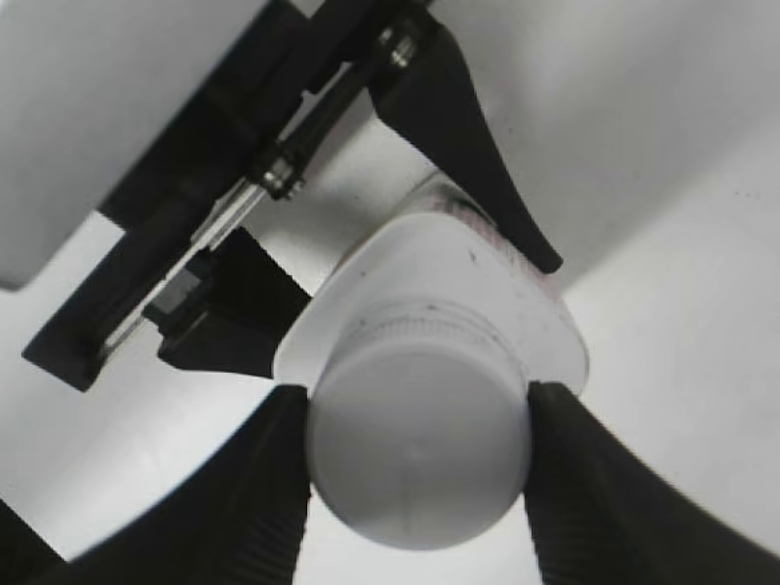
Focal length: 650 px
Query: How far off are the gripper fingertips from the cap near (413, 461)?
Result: 1.3 cm
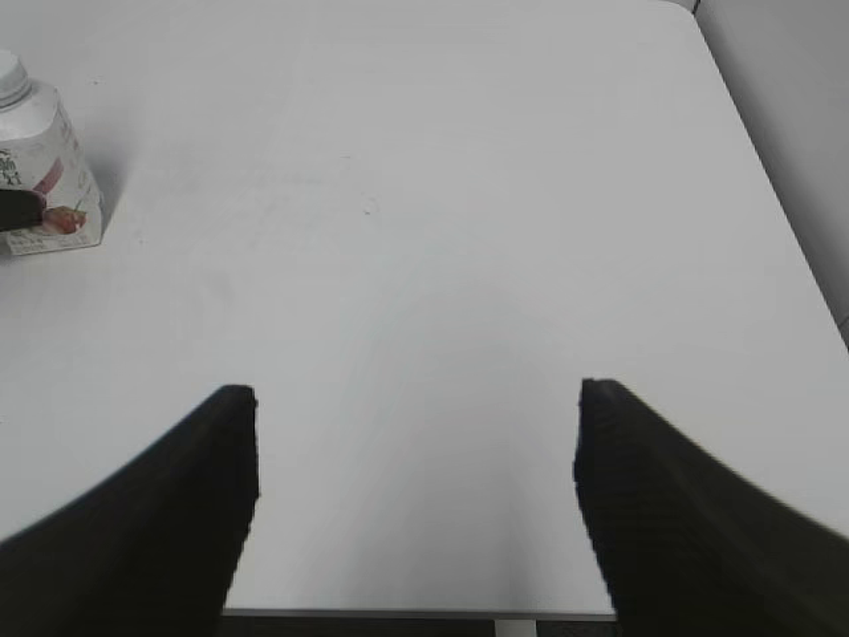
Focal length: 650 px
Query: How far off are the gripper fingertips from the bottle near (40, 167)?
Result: 38.5 cm
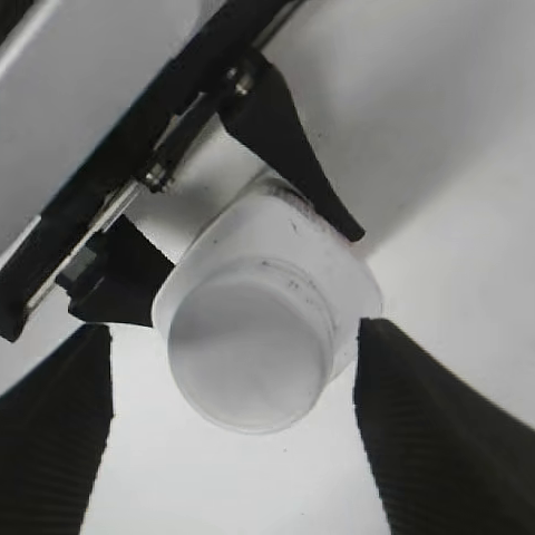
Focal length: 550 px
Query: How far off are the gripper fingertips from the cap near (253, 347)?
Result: 0.7 cm
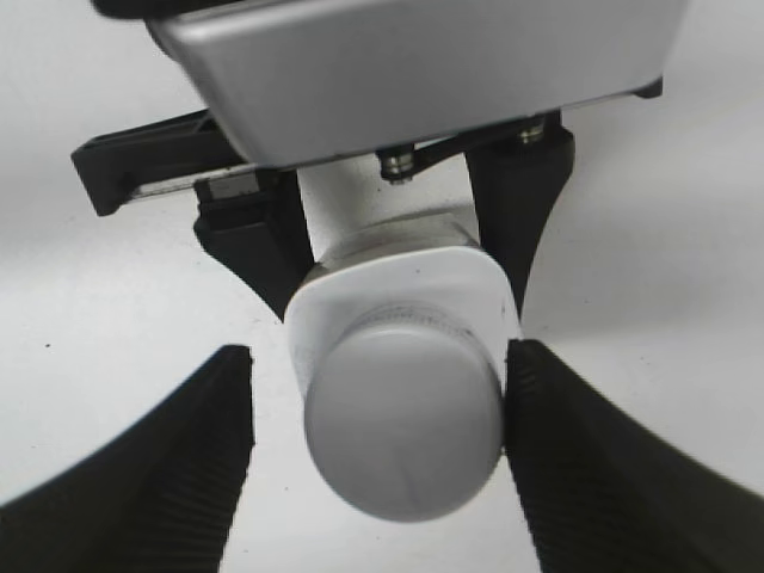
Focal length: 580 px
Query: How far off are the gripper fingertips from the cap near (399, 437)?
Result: 1.2 cm
